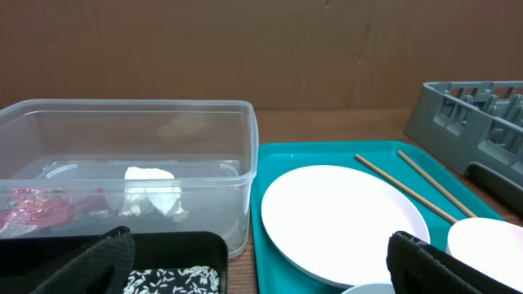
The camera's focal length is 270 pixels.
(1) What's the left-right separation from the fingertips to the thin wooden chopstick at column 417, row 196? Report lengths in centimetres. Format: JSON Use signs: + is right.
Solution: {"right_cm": 21.1}
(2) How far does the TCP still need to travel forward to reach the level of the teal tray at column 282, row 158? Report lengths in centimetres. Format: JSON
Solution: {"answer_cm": 31.7}
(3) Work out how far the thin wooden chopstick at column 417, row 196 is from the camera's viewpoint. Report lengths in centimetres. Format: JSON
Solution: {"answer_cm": 35.9}
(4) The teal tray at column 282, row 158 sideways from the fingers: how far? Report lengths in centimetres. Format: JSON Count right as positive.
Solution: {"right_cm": 3.3}
